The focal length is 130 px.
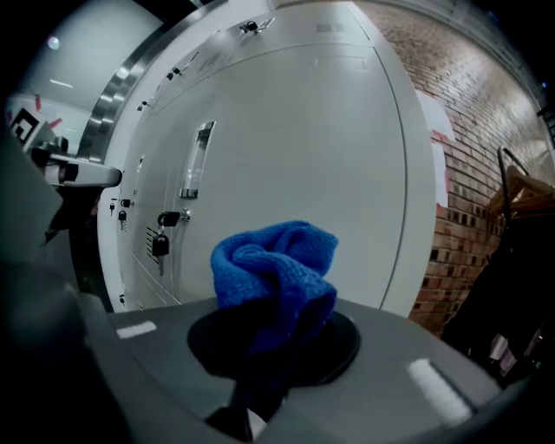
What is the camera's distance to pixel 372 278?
0.275 ft

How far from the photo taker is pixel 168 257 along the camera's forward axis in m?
0.169

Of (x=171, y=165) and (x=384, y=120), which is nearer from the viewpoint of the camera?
(x=384, y=120)

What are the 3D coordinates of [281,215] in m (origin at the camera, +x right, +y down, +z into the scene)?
(0.003, -0.005, 0.108)

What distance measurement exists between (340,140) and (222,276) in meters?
0.130

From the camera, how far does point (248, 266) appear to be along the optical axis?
71mm

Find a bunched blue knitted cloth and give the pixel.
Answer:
(273, 264)

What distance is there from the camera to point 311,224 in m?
0.100

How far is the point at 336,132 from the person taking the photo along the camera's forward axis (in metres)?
0.093

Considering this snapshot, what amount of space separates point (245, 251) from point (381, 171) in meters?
0.116

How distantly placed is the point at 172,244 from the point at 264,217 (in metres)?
0.160

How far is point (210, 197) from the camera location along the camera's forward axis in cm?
13.6

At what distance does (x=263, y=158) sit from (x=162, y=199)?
0.192m

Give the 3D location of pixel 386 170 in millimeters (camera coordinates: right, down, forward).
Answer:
(84, -40, 81)

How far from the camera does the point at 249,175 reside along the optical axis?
0.119m

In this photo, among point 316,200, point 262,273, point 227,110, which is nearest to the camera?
point 262,273

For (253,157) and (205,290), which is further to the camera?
(205,290)

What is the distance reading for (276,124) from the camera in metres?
0.111
